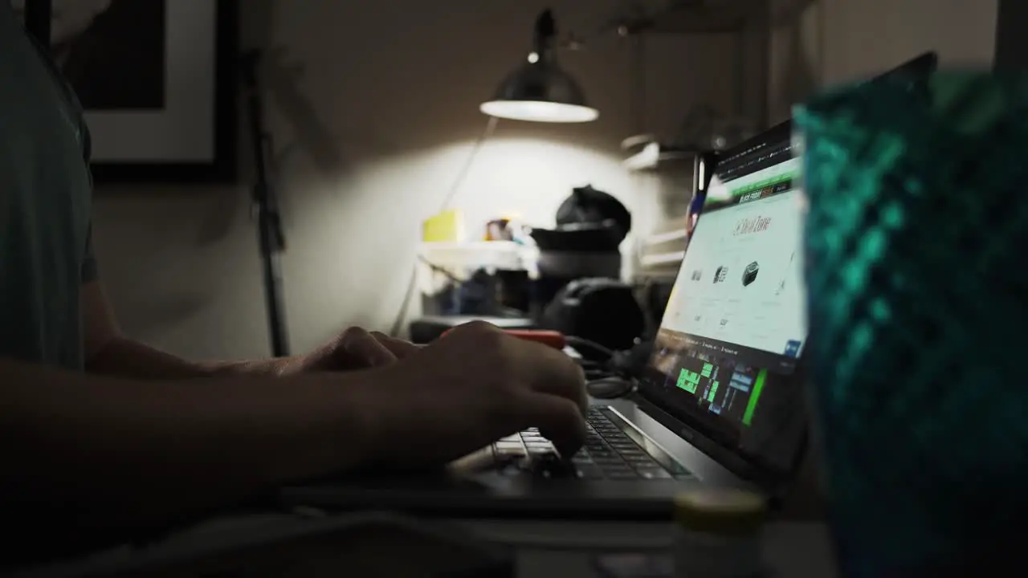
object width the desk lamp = 16.9 cm.
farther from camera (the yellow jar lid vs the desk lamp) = The desk lamp.
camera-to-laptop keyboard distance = 89.6 cm.
